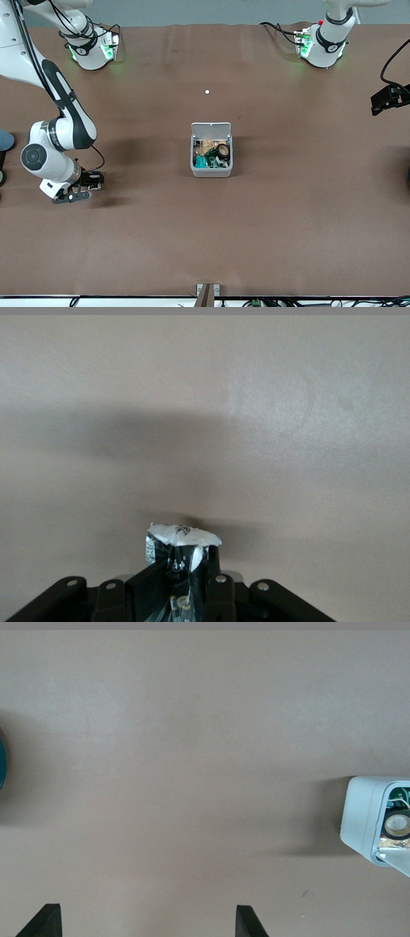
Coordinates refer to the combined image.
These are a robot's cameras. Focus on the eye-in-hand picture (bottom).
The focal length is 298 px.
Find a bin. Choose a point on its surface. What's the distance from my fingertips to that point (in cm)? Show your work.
Where the fingertips would meet: at (148, 924), depth ≈ 16.4 cm
Bin: at (368, 817), depth ≈ 51.8 cm
Ahead = object depth − fingertip depth = 51.8 − 16.4 = 35.4 cm
Right of the fingertips ≈ 36.4 cm
Down from the fingertips ≈ -5.4 cm
Total distance = √(ahead² + right² + down²) = √(35.4² + 36.4² + (-5.4)²) = 51.1 cm
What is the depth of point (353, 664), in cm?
54.4
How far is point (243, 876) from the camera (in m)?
0.66
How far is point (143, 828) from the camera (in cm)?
63.8
